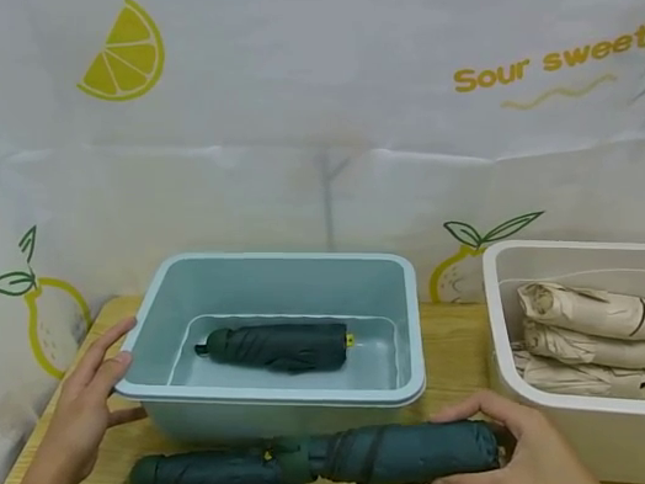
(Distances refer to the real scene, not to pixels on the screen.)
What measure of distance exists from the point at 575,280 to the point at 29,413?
0.639m

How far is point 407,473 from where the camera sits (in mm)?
430

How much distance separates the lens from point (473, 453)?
1.398 feet

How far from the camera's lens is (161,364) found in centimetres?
62.4

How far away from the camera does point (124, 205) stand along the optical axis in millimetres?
719

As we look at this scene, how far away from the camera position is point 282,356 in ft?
2.231

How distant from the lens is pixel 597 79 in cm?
52.8

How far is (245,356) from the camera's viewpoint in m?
0.687

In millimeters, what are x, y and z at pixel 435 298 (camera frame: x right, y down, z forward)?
(152, 86, 779)

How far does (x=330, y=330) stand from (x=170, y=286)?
0.195m

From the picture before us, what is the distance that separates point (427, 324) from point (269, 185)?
0.306 meters

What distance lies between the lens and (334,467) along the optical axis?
44.8cm

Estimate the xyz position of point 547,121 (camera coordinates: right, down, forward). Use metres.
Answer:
(0.217, -0.129, 0.552)

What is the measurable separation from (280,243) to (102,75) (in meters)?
0.292

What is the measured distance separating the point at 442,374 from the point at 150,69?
1.649 ft

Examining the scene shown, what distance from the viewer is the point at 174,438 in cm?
60.9

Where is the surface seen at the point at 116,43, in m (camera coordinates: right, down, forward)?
(-0.196, -0.209, 0.547)
